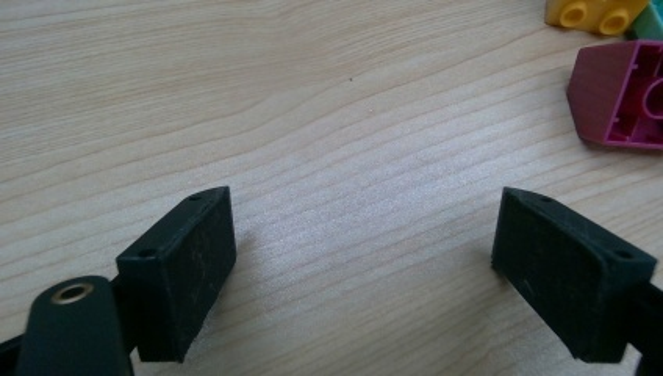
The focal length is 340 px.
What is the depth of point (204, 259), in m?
0.074
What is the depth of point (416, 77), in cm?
13.8
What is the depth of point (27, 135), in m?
0.124
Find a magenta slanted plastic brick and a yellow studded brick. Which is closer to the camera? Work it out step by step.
Magenta slanted plastic brick: at (621, 96), depth ≈ 10.7 cm
Yellow studded brick: at (594, 14), depth ≈ 14.4 cm
Compare the depths: 10.7 < 14.4
Closer: magenta slanted plastic brick
